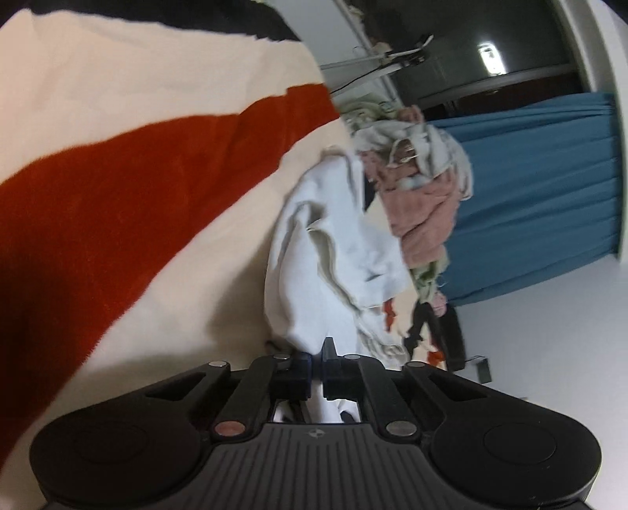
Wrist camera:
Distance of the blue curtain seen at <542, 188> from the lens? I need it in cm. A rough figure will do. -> 147 cm
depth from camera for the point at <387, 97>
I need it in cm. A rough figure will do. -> 136 cm
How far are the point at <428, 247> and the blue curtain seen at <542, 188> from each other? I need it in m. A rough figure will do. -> 1.09 m
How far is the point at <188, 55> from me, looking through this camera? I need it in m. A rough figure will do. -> 0.16 m
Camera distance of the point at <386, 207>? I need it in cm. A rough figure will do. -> 112 cm
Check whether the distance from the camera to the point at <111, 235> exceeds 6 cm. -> Yes
